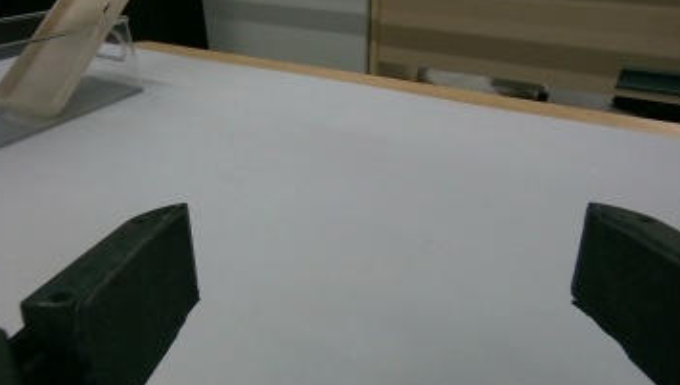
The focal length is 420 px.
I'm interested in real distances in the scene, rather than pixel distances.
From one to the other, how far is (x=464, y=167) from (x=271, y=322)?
0.617ft

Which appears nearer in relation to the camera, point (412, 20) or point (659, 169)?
point (659, 169)

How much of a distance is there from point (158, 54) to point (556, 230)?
0.537 meters

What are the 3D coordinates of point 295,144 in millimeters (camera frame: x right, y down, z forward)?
(-36, -39, 343)

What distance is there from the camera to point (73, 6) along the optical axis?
0.434 m

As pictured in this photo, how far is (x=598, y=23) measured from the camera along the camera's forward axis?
117.9 centimetres

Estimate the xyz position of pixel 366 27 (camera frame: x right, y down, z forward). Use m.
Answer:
(0.095, -0.582, 1.466)

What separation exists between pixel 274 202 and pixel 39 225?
143mm

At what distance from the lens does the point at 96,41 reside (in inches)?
15.22

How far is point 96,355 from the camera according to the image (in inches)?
2.40

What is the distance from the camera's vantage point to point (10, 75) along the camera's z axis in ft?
1.124

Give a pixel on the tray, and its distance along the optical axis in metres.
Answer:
[0, 127], 0.358 metres

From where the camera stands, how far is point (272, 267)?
22.3 cm

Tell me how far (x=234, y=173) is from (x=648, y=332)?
26.8 centimetres

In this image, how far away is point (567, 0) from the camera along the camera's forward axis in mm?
1180

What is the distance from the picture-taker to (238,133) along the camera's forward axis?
1.179 feet

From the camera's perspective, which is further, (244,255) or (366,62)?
(366,62)

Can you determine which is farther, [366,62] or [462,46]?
[366,62]

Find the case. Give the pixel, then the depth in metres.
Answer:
[62,45], 0.369 metres
